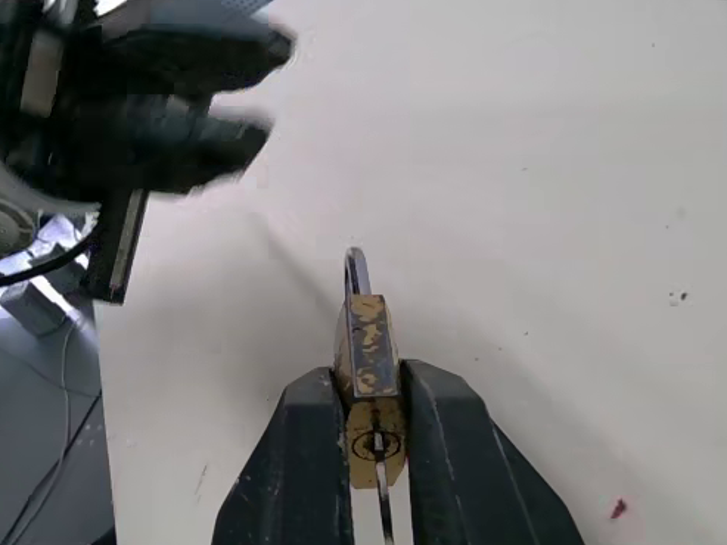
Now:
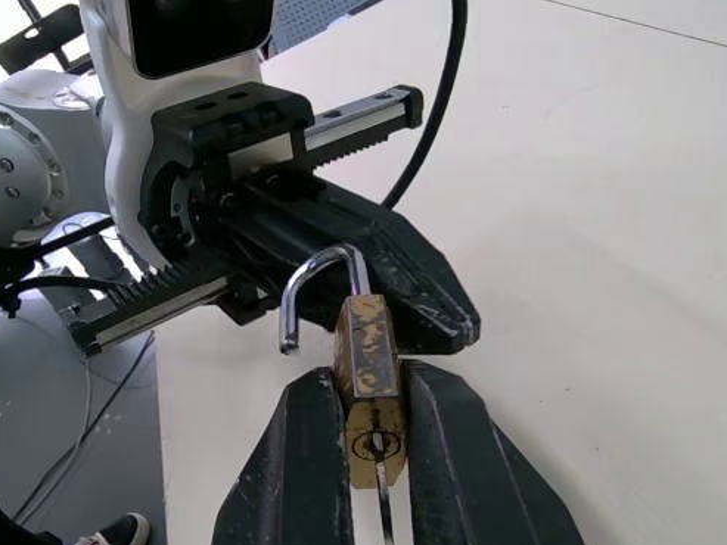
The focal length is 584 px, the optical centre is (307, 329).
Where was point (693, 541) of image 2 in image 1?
[626, 478]
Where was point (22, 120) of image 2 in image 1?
moved
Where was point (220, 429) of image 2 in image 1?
[160, 422]
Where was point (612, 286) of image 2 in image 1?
[539, 230]
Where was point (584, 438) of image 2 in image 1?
[517, 386]
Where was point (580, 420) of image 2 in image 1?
[512, 369]
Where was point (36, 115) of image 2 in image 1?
moved
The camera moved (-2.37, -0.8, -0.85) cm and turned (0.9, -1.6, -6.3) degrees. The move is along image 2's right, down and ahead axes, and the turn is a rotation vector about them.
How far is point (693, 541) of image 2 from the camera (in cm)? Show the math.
Same point in image 1: (626, 478)
Lens distortion: small
With the camera's turn undone = (626, 478) rotated by (-0.9, 1.6, 6.3) degrees = (630, 526)
Parallax in x = 630 - 693 = -63 px
Pixels from centre = 630 - 307 = 323 px
Depth = (focal length × move right - pixels from centre × move ahead) / parallax = (584 × (-2.37) - 323 × (-0.85)) / (-63) = (-1384.08 - (-274.55)) / (-63) = -1109.53 / (-63) = 17.6 cm
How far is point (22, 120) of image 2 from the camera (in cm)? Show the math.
Same point in image 1: it moved, so can't triangulate
Estimated depth ≈ 21.4 cm
